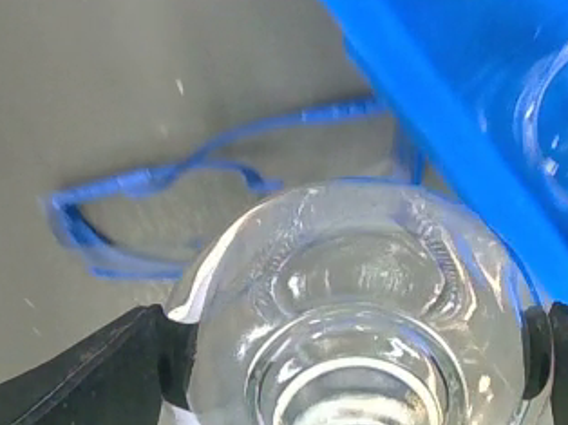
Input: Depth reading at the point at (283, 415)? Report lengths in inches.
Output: about 4.9in
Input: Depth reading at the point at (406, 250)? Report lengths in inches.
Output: about 5.3in
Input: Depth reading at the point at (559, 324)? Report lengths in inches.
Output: about 5.2in
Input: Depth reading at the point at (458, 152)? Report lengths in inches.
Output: about 7.4in
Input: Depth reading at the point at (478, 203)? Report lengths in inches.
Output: about 7.5in
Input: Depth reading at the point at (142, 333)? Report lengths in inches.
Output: about 5.2in
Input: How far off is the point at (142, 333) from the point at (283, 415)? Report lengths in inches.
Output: about 1.2in
